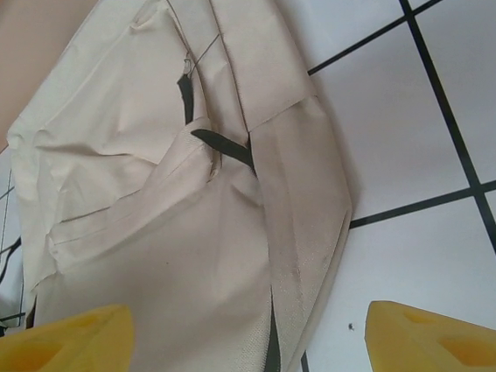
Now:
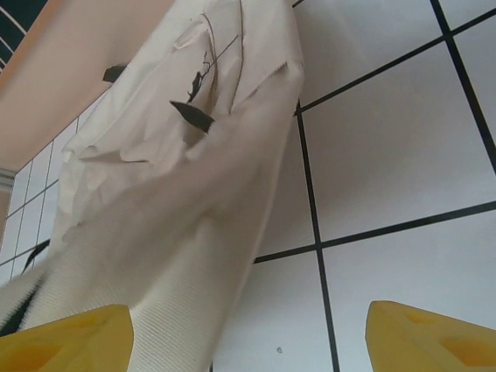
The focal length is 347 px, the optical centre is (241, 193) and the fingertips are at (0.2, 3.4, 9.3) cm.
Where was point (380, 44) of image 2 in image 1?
[344, 25]
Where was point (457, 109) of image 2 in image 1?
[421, 94]
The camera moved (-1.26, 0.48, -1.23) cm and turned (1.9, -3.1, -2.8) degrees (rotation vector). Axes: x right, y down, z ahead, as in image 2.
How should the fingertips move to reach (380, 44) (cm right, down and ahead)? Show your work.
Match in image 1: (344, 25)
Lens distortion: small
With the camera's turn undone = (344, 25) rotated by (-1.9, 3.1, 2.8) degrees = (371, 42)
Disparity in x = 371 − 380 = -9 px, too small to triangulate
Estimated depth ≈ 22.1 cm
Right of the camera ≈ 9.0 cm
Down from the camera ≈ -9.6 cm
Offset = (right, down, depth) − fingertips = (9.0, -9.6, 22.1) − (0.2, 3.4, 9.3) = (8.8, -13.0, 12.8) cm
Between the fingers? no
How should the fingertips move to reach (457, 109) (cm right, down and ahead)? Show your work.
Match in image 1: (421, 94)
Lens distortion: small
With the camera's turn undone = (421, 94) rotated by (-1.9, 3.1, 2.8) degrees = (448, 113)
Disparity in x = 448 − 457 = -9 px, too small to triangulate
Estimated depth ≈ 18.0 cm
Right of the camera ≈ 11.4 cm
Down from the camera ≈ -4.4 cm
Offset = (right, down, depth) − fingertips = (11.4, -4.4, 18.0) − (0.2, 3.4, 9.3) = (11.2, -7.8, 8.7) cm
Between the fingers? no
